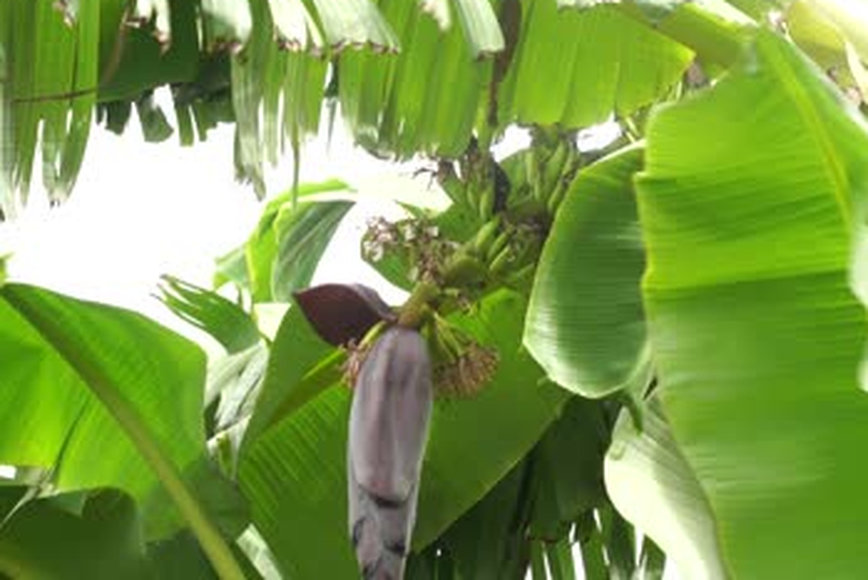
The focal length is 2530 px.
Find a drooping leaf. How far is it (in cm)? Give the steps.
Location: (593, 282)
Opposite edges: (580, 394), (608, 158)
Size in the image = √((608 − 580)² + (394 − 158)²) = 238 px
Actual size ≈ 29.9 cm
Distance from the camera = focal length × actual size ÷ size in the image = 2530 × 29.9 ÷ 238 = 317.8 cm
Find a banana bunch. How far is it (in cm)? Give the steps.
Location: (496, 257)
Opposite edges: (441, 277), (540, 237)
Size in the image = √((540 − 441)² + (277 − 237)²) = 107 px
Actual size ≈ 15.0 cm
Distance from the camera = focal length × actual size ÷ size in the image = 2530 × 15.0 ÷ 107 = 354.7 cm
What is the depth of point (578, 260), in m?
3.185
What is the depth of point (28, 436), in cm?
375.0
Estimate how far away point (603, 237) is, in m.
3.200
